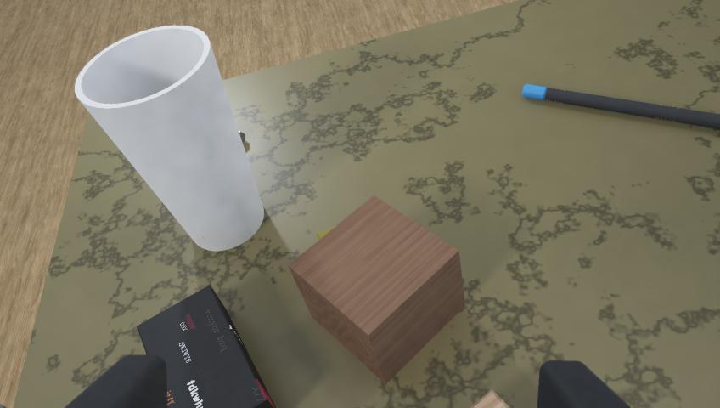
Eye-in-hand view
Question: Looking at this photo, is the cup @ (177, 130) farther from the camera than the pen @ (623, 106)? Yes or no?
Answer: no

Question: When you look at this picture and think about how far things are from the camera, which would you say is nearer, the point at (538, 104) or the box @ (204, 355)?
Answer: the box @ (204, 355)

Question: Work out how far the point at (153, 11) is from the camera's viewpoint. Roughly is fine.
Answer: 2.51 meters

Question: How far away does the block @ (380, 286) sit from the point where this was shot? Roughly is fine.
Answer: 0.25 meters

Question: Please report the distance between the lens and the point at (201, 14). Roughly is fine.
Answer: 2.40 meters

